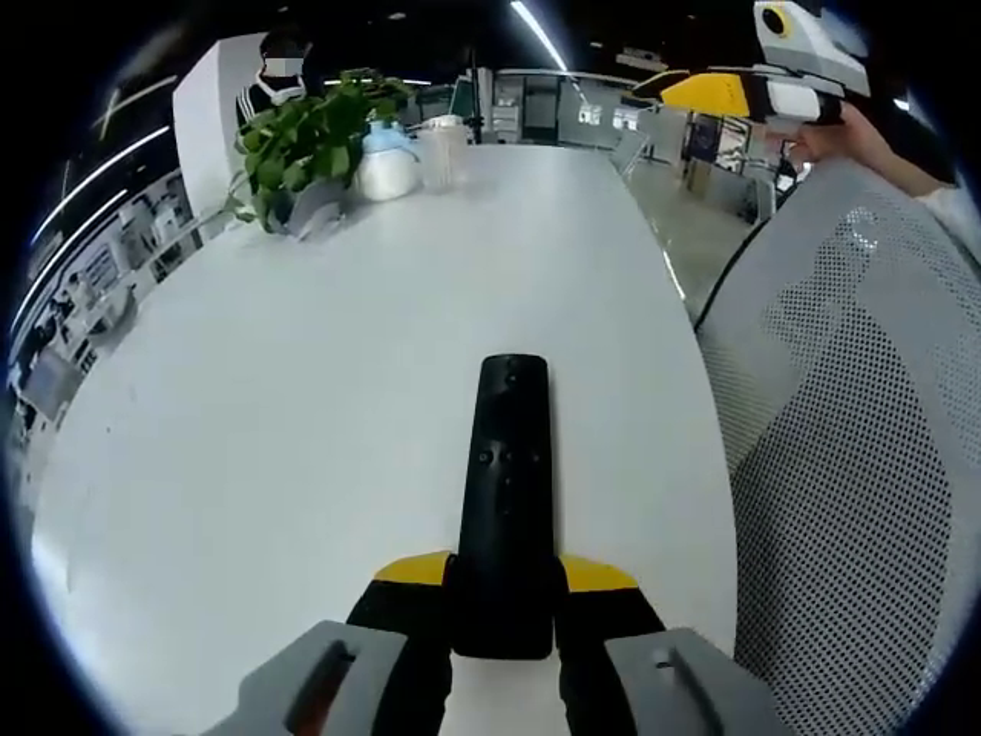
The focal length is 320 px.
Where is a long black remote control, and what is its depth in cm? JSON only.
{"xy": [501, 568], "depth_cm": 10.2}
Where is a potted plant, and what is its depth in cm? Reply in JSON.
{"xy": [295, 161], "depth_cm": 34.2}
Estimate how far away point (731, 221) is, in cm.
272.8
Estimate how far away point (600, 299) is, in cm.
24.6
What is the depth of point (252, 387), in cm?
19.6
